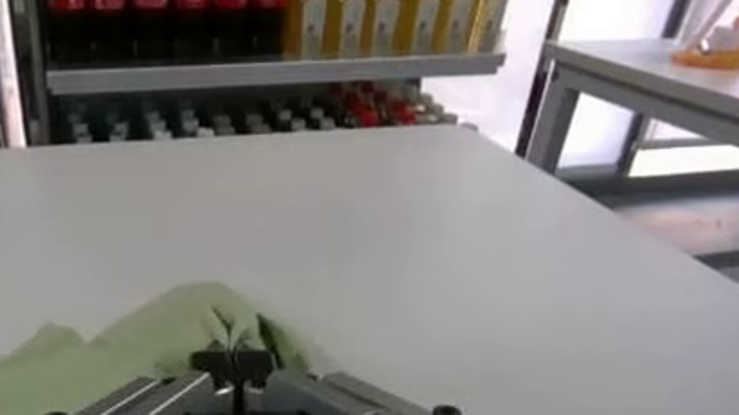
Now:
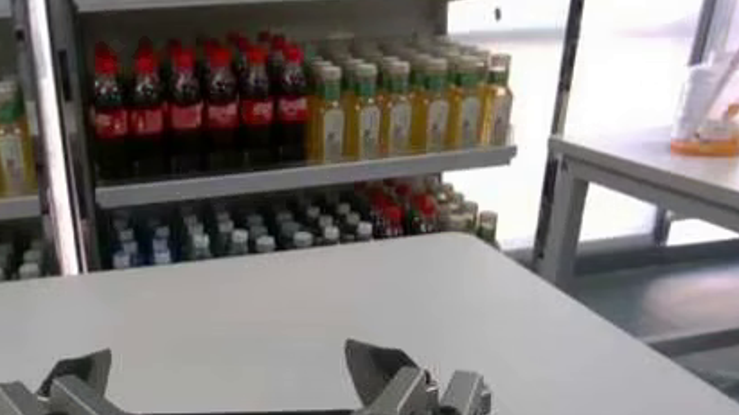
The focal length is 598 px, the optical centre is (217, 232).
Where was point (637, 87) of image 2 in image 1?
[623, 8]
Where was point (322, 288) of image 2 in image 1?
[302, 174]
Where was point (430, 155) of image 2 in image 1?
[414, 58]
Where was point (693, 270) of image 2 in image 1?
[651, 201]
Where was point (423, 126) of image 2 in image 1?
[410, 24]
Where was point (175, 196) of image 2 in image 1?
[136, 86]
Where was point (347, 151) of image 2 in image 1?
[326, 47]
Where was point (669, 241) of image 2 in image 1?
[631, 172]
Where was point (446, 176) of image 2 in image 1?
[426, 85]
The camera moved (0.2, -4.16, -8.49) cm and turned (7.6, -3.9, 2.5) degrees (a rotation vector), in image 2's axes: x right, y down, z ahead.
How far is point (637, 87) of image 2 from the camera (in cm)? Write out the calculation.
Match in image 1: (623, 8)
Lens distortion: small
With the camera's turn undone = (623, 8) rotated by (-7.6, 3.9, -2.5) degrees = (657, 68)
Shift in x = 657 - 637 = 20 px
Pixels from centre = 657 - 217 = 440 px
Depth = (focal length * move right - pixels from centre * move ahead) / shift = (598 * 0.2 - 440 * (-8.49)) / 20 = (119.6 - (-3735.6)) / 20 = 3855.2 / 20 = 192.8 cm
